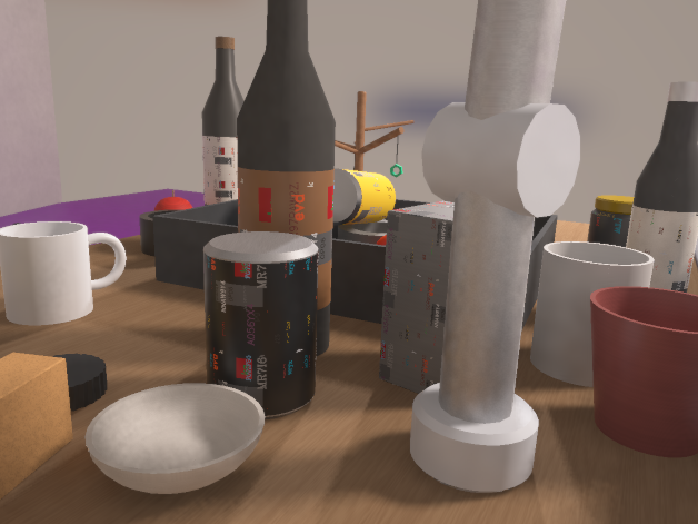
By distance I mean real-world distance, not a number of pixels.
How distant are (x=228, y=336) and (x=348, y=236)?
1.229 ft

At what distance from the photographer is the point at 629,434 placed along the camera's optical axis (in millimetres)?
350

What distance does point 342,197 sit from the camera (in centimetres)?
66.7

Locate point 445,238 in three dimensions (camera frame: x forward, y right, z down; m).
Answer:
(0.375, 0.063, -0.015)

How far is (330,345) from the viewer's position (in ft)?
1.617

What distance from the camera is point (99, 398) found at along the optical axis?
1.276 feet

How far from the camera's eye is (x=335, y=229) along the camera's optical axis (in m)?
0.879

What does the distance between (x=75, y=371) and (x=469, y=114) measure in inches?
12.05

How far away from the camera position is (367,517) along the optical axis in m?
0.284

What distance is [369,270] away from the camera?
1.775 feet

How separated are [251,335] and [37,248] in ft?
0.862

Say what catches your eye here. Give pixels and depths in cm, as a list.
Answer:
- mug (570, 303): 42.7 cm
- can (361, 197): 66.1 cm
- cup (649, 368): 32.9 cm
- bottle (671, 191): 52.9 cm

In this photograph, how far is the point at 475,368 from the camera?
301 millimetres

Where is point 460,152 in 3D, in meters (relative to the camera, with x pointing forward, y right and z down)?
(0.278, 0.054, -0.053)

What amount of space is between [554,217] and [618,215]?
0.074 meters

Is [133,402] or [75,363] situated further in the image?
[75,363]

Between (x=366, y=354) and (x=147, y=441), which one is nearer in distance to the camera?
(x=147, y=441)

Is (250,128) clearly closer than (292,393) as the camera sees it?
No
